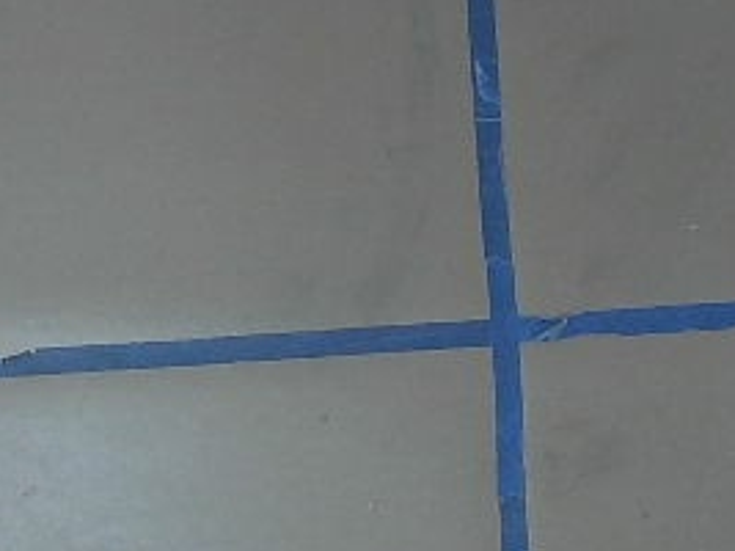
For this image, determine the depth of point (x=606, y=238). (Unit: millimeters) 463 millimeters
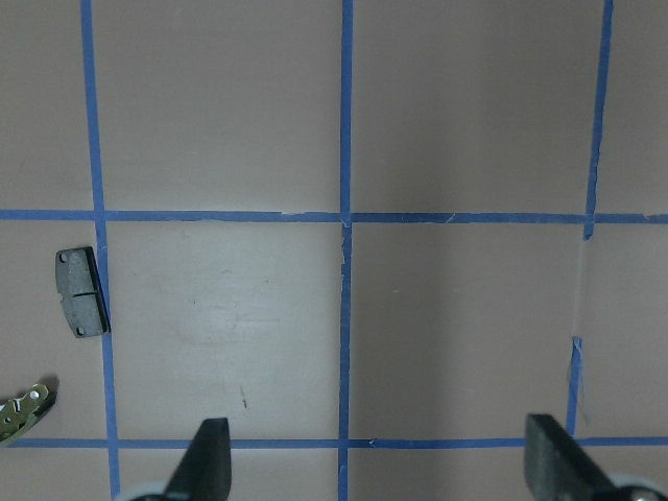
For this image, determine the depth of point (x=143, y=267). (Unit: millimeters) 479 millimeters
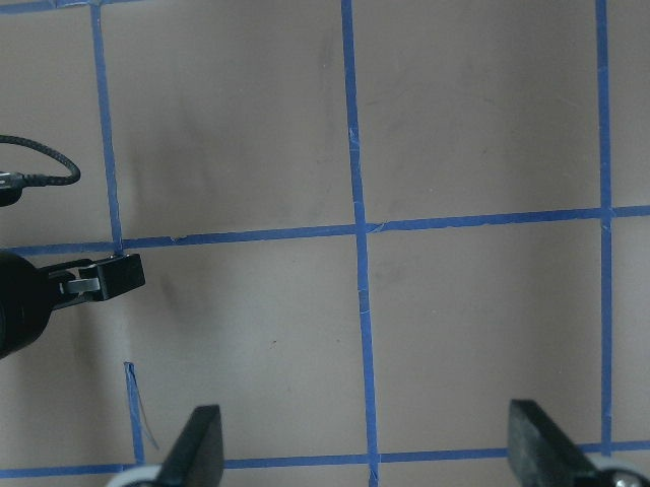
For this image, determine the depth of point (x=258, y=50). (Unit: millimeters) 453 millimeters
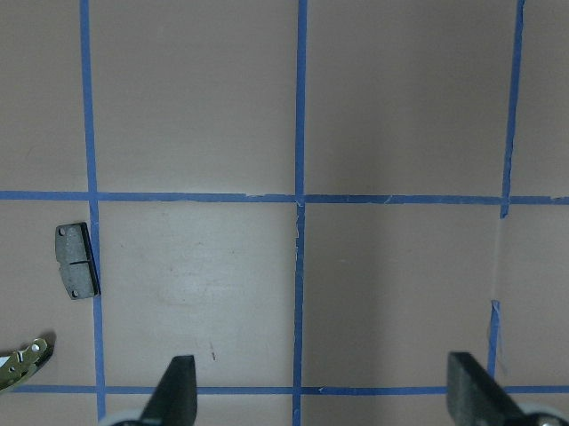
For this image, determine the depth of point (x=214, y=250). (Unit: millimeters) 488 millimeters
